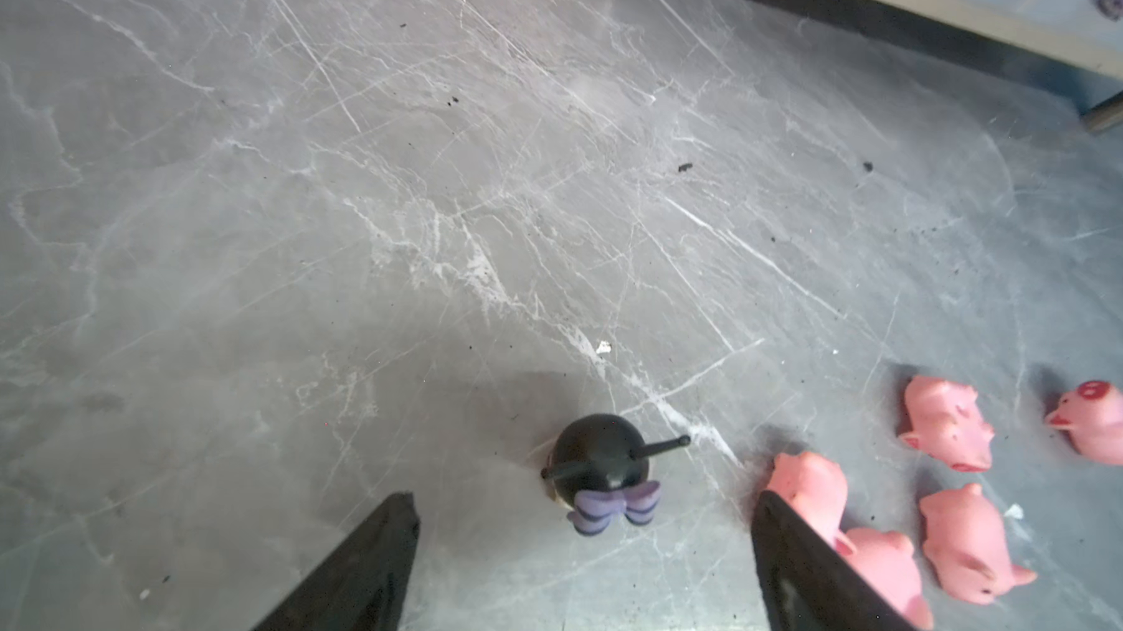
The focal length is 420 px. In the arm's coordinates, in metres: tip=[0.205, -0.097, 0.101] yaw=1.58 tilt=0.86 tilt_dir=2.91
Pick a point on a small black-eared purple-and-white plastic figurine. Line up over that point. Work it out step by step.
Small black-eared purple-and-white plastic figurine: pixel (595, 473)
Where the gripper would land: (519, 485)
Error right in the image ≈ 0.018 m
Error up in the image ≈ 0.007 m
Image right, in the arm's axes = (cos(yaw), sin(yaw)) = (cos(1.58), sin(1.58)) = (-0.009, 1.000)
Image up, in the arm's axes = (-sin(yaw), cos(yaw)) = (-1.000, -0.009)
Move = error right × image right + error up × image up = 0.018 × (-0.009, 1.000) + 0.007 × (-1.000, -0.009) = (-0.007, 0.018) m
Goal = tip + move = (0.205, -0.097) + (-0.007, 0.018) = (0.198, -0.079) m
Length of the move = √((-0.007)² + 0.018²) = 0.019 m
Lined up to begin with (within 0.02 m)? 0.019 < 0.02, so yes
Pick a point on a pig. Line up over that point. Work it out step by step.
Pig: pixel (965, 547)
Where the gripper would land: (519, 485)
Error right in the image ≈ 0.204 m
Error up in the image ≈ -0.028 m
Image right, in the arm's axes = (cos(yaw), sin(yaw)) = (cos(1.58), sin(1.58)) = (-0.009, 1.000)
Image up, in the arm's axes = (-sin(yaw), cos(yaw)) = (-1.000, -0.009)
Move = error right × image right + error up × image up = 0.204 × (-0.009, 1.000) + (-0.028) × (-1.000, -0.009) = (0.026, 0.204) m
Goal = tip + move = (0.205, -0.097) + (0.026, 0.204) = (0.231, 0.107) m
Length of the move = √(0.026² + 0.204²) = 0.206 m
Lined up to begin with (within 0.02 m)? 0.206 ≥ 0.02, so no
